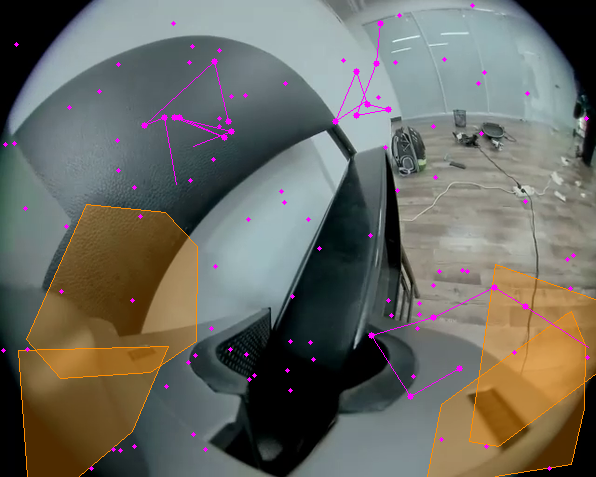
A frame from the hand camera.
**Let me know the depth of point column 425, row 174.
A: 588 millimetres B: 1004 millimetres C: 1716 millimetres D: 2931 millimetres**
B

